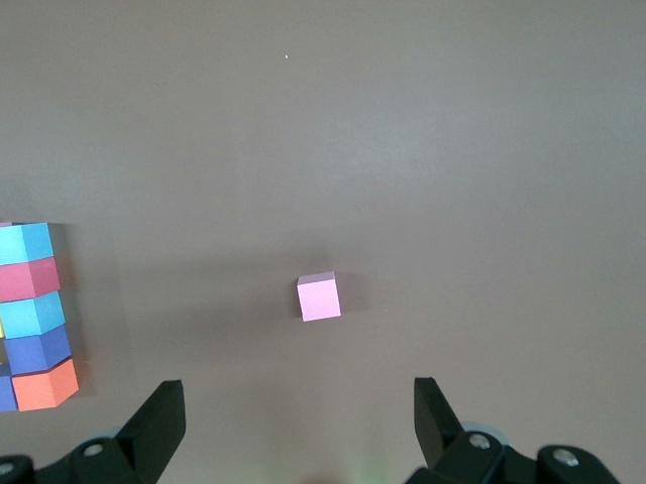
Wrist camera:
Input: Is the pink block at pixel (x=317, y=287) too wide to go between the gripper's fingers at their full opening of 4cm? Yes or no?
Output: Yes.
Input: Determine if the blue block at pixel (x=27, y=317) sits right or left of the pink block at pixel (x=317, y=287) in the picture.
Output: Left.
Input: Keeping the pink block at pixel (x=317, y=287) where it is, which way must the red block at pixel (x=27, y=279) be moved to reach it, right or left?
Output: Right.
Input: The purple block at pixel (x=32, y=353) stays where it is. Does the red block at pixel (x=27, y=279) need to move up or down in the image to get there?
Output: Down.
Input: The purple block at pixel (x=32, y=353) needs to end up where the pink block at pixel (x=317, y=287) is; how far left/right, up/down and forward/back should it go by the camera's axes?
Output: Right by 46.4cm, then up by 11.0cm, then back by 2.1cm.
